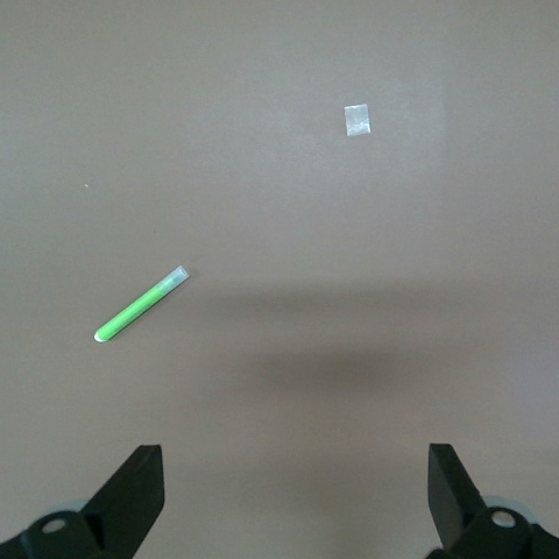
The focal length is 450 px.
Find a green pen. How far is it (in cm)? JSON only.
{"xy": [179, 274], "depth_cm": 50.4}
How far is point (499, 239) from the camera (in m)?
0.491
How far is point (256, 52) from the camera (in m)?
0.463
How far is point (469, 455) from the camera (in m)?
0.538
